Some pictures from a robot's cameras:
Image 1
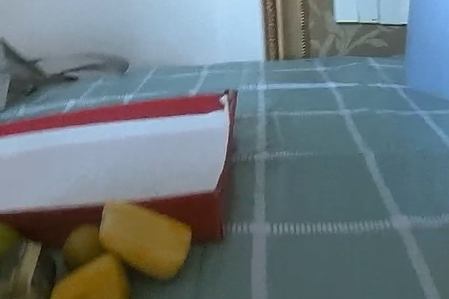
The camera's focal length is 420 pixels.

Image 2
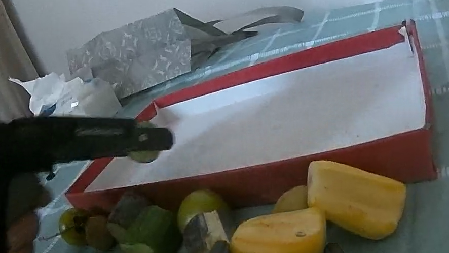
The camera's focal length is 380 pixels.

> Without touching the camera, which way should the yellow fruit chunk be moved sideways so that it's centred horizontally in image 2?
Left
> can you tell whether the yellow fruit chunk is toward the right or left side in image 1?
Left
